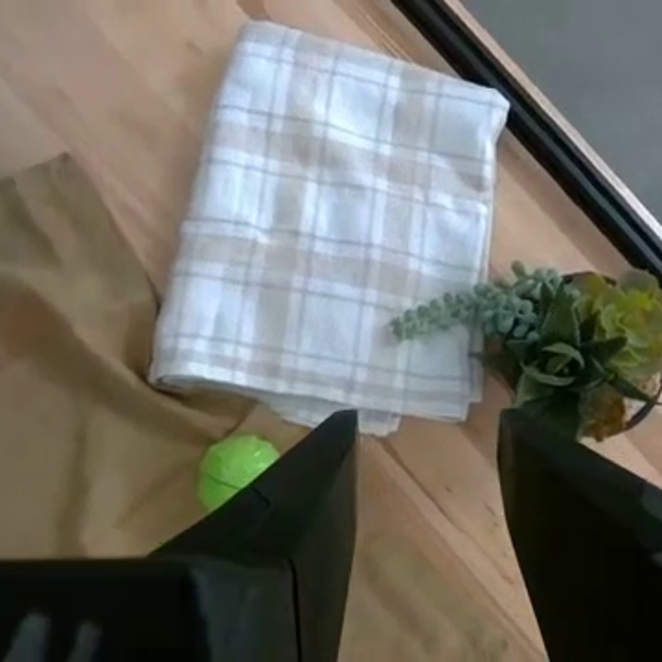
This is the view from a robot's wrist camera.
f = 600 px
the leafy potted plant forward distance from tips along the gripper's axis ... 21.7 centimeters
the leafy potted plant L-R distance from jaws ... Right 10.8 centimeters
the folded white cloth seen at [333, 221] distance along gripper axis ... 29.4 centimeters
